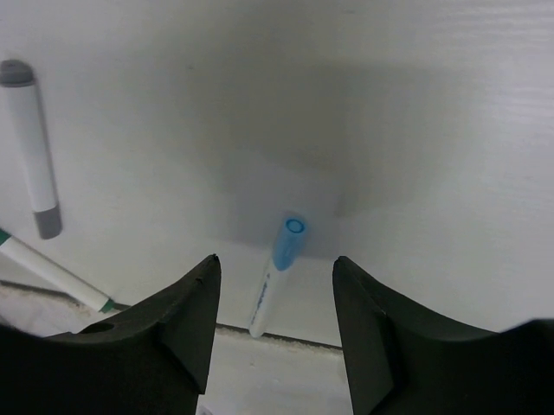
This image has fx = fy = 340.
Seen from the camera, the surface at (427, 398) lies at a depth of 6.0 centimeters.
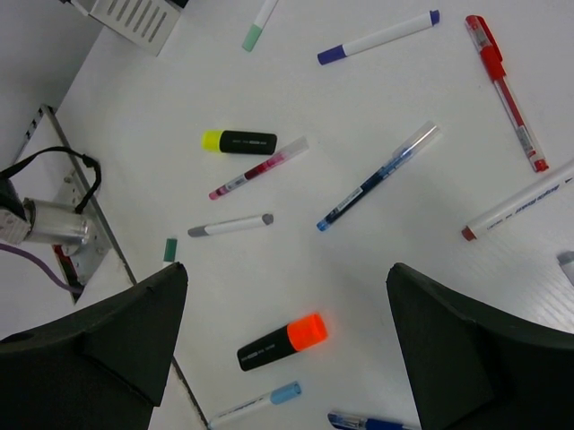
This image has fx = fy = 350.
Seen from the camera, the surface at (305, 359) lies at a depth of 34.0 centimeters.
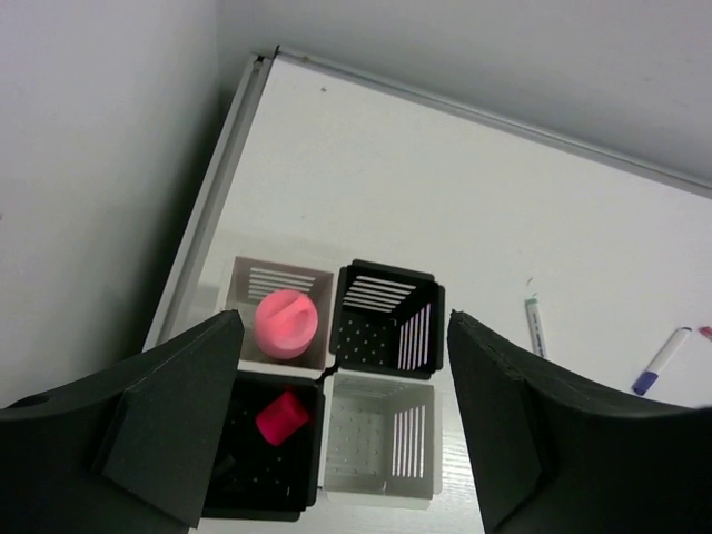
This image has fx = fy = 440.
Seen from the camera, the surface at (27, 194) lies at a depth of 28.1 centimeters.
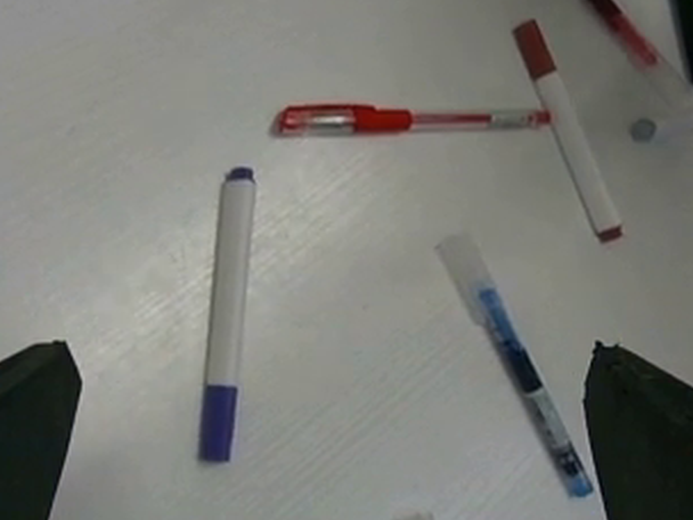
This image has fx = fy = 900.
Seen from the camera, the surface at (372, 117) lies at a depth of 41.3 centimeters.
